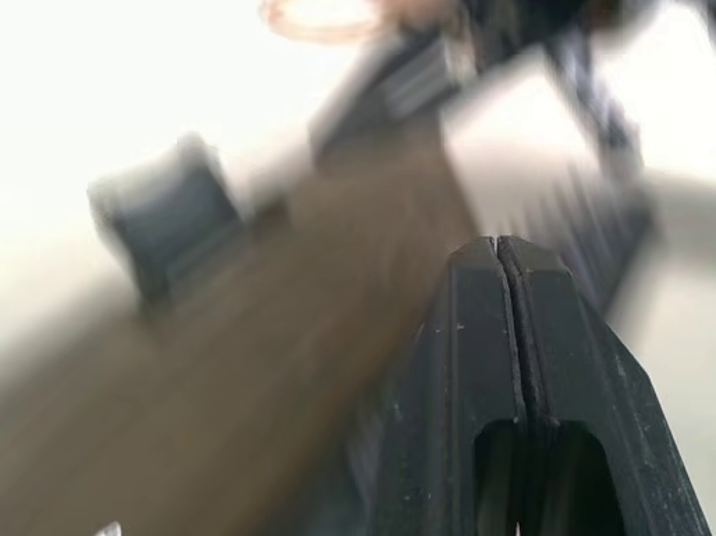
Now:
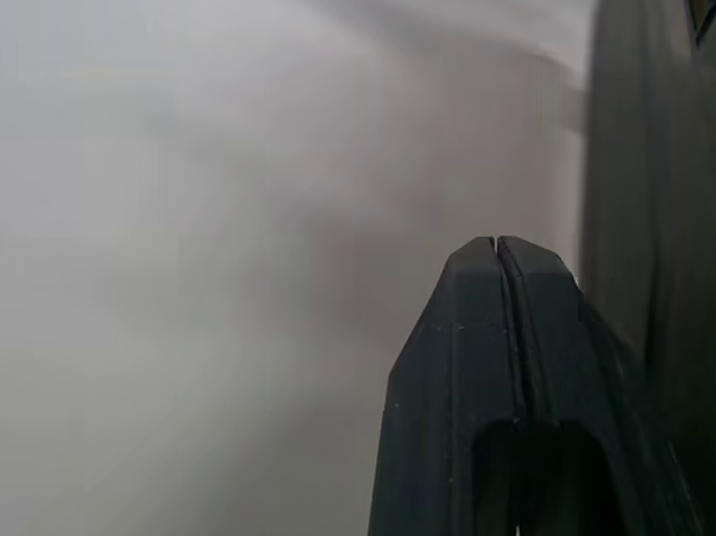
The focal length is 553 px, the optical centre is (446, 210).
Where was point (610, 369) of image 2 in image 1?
on the gripper
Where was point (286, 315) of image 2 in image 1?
out of view
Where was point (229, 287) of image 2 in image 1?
out of view
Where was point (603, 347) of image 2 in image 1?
on the gripper
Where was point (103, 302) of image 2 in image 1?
out of view
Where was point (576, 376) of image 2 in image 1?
on the gripper
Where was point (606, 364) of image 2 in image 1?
on the gripper
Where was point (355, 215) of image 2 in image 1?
out of view
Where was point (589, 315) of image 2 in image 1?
on the gripper
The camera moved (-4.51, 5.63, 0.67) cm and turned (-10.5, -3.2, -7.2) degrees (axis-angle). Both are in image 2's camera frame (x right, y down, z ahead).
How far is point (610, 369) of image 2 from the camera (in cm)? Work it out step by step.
Same point in image 1: it moves with the camera, so can't triangulate
Depth by eye ~ 6.3 cm
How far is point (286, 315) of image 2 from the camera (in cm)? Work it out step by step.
Same point in image 1: out of view, so can't triangulate
Depth by eye ~ 13.4 cm
